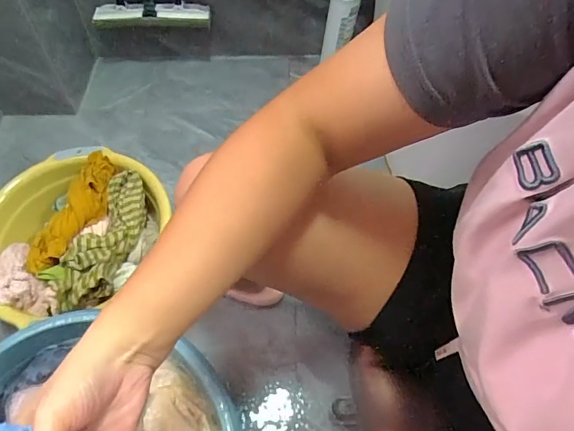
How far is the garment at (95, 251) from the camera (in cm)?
72.7
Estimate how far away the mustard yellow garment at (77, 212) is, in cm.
74.9
